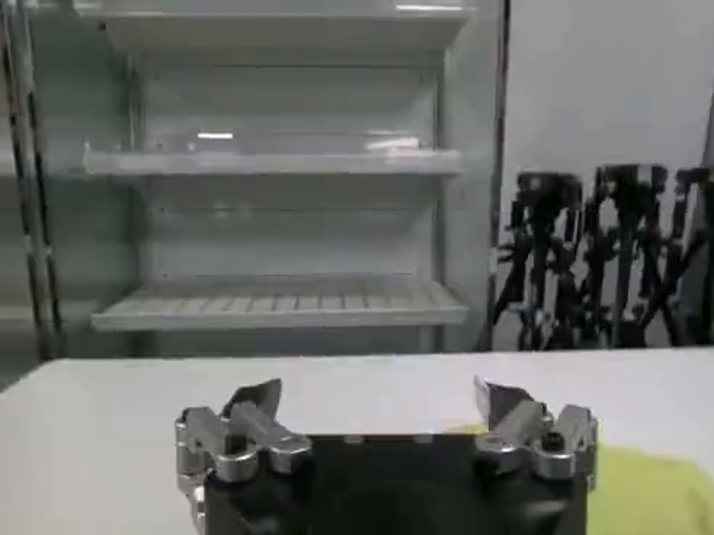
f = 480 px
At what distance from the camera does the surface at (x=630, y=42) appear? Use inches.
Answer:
approx. 65.9in
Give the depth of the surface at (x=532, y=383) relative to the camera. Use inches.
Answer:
approx. 24.3in
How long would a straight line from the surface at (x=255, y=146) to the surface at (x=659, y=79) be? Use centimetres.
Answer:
approx. 143.4cm
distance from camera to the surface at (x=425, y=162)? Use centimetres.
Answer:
approx. 112.7cm
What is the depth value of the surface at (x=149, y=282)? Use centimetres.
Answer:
approx. 143.0cm
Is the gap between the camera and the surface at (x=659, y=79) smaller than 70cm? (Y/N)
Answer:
N
